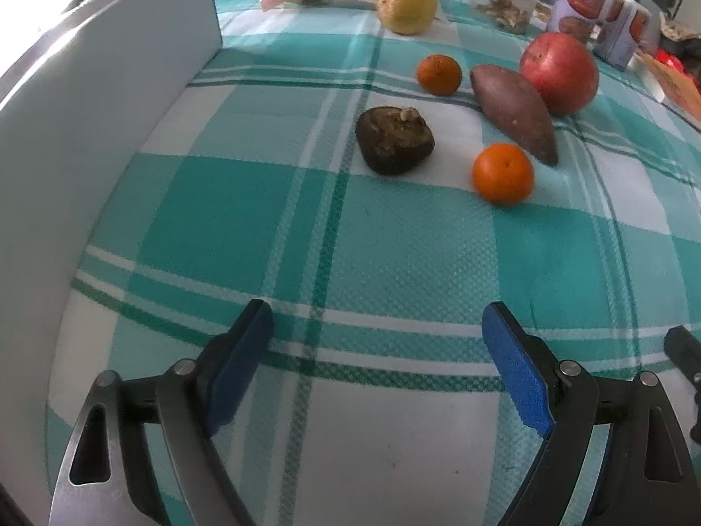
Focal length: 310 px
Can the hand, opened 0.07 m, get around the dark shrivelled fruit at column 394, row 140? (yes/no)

Yes

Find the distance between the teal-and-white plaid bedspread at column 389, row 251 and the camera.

~13.6 cm

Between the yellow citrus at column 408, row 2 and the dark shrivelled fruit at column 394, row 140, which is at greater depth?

The yellow citrus

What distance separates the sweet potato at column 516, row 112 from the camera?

~16.6 cm

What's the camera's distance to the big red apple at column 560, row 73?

~16.9 cm

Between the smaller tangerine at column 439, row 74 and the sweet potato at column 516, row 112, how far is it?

~5.7 cm

